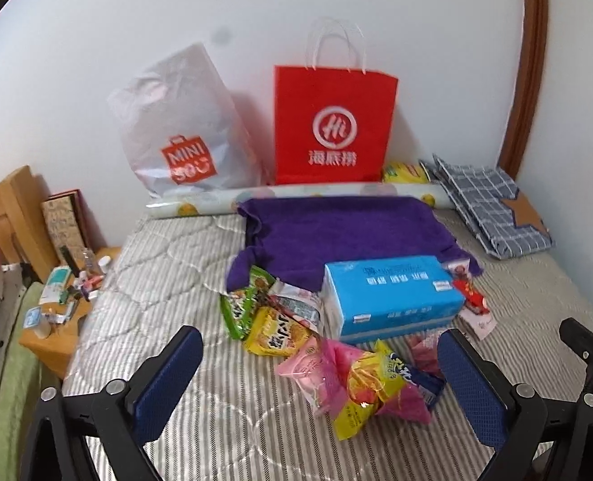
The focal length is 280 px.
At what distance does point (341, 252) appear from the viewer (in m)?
0.434

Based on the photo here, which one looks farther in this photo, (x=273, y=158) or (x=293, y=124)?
(x=273, y=158)

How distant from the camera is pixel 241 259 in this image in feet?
1.184

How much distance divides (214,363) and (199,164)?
1.181 feet

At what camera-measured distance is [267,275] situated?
1.059 feet

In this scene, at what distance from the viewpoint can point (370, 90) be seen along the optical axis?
0.456 m

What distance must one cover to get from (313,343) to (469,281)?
215 millimetres

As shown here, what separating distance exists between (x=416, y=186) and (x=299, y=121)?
0.945 feet

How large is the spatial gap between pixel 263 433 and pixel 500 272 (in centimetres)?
45.7

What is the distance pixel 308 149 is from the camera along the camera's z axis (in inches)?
20.96

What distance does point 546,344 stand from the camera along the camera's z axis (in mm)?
262

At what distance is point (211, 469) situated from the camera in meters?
0.178

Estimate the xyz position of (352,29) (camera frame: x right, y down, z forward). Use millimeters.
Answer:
(110, -463, 468)

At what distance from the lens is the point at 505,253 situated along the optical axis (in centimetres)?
40.8

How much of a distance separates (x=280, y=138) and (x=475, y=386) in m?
0.519

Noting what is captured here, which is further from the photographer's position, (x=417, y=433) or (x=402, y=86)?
(x=402, y=86)

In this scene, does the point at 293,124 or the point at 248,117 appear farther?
the point at 248,117

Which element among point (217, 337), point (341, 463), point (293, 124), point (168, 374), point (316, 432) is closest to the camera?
point (168, 374)

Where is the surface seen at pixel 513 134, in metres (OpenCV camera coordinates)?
(0.636, -0.327, 0.596)

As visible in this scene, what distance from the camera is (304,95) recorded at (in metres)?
0.464

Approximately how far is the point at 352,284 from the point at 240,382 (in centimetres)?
16.0

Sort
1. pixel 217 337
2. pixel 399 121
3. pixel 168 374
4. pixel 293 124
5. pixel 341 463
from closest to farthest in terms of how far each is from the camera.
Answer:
pixel 168 374, pixel 341 463, pixel 217 337, pixel 293 124, pixel 399 121

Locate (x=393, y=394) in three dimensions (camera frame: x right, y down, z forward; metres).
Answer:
(0.076, 0.124, 0.187)
